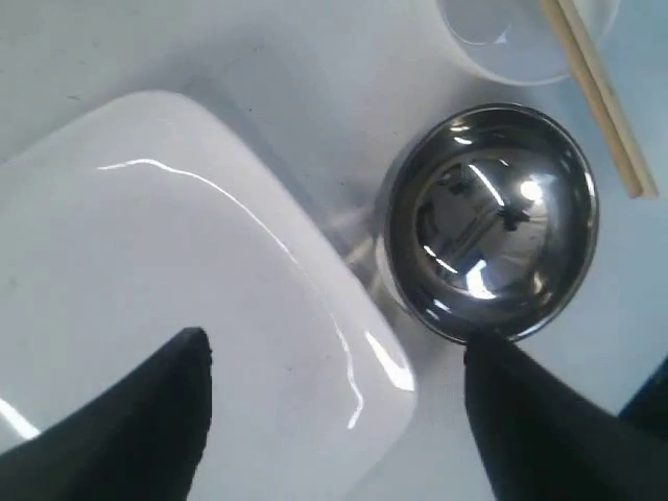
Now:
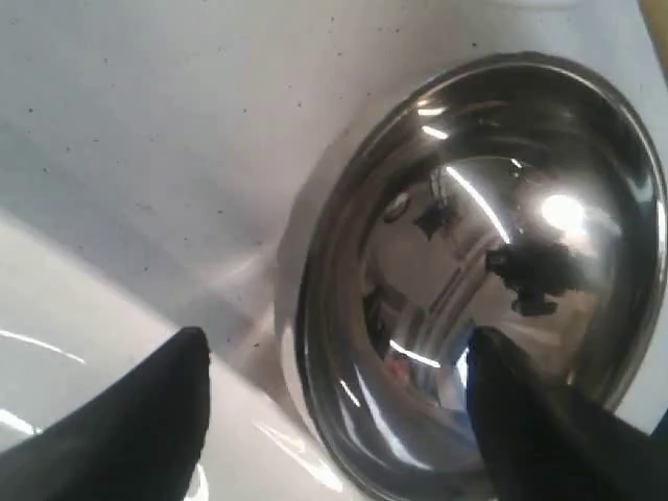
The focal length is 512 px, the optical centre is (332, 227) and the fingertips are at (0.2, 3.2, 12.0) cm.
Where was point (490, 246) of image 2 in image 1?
[493, 209]
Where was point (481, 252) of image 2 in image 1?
[488, 211]
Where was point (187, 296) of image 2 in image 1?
[324, 226]
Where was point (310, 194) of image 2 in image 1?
[390, 176]
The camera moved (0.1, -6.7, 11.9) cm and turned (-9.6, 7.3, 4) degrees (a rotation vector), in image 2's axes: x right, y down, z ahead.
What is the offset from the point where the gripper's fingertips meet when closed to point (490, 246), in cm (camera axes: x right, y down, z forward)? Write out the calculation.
Match in image 1: (493, 209)
Lens distortion: small
With the camera's turn undone = (493, 209) rotated by (9.6, -7.3, -4) degrees = (422, 115)
Disparity in y = 115 - 246 = -131 px
Pixels from centre = 115 - 227 = -112 px
Depth = (focal length · move down - pixels from centre · move ahead) / disparity = (512 · (-6.7) - (-112) · 11.9) / (-131) = (-3430.4 - (-1332.8)) / (-131) = -2097.6 / (-131) = 16.0 cm
Right of the camera = (x - centre x) · depth / focal length = (490 - 332) · 16.0 / 512 = 4.9 cm
Down from the camera = (y - centre y) · depth / focal length = (246 - 227) · 16.0 / 512 = 0.6 cm
From the fingertips = (right, down, depth) - fingertips = (4.9, 0.6, 16.0) - (0.2, 3.2, 12.0) = (4.7, -2.6, 4.0) cm
Would closing now pinch that exact spot? no
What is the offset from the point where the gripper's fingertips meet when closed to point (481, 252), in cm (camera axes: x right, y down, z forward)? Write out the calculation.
Match in image 1: (488, 211)
Lens distortion: small
With the camera's turn undone = (488, 211) rotated by (9.6, -7.3, -4) degrees = (417, 117)
Disparity in y = 117 - 252 = -135 px
Pixels from centre = 117 - 227 = -110 px
Depth = (focal length · move down - pixels from centre · move ahead) / disparity = (512 · (-6.7) - (-110) · 11.9) / (-135) = (-3430.4 - (-1309)) / (-135) = -2121.4 / (-135) = 15.7 cm
Right of the camera = (x - centre x) · depth / focal length = (481 - 332) · 15.7 / 512 = 4.6 cm
Down from the camera = (y - centre y) · depth / focal length = (252 - 227) · 15.7 / 512 = 0.8 cm
From the fingertips = (right, down, depth) - fingertips = (4.6, 0.8, 15.7) - (0.2, 3.2, 12.0) = (4.4, -2.4, 3.7) cm
Would closing now pinch that exact spot? no
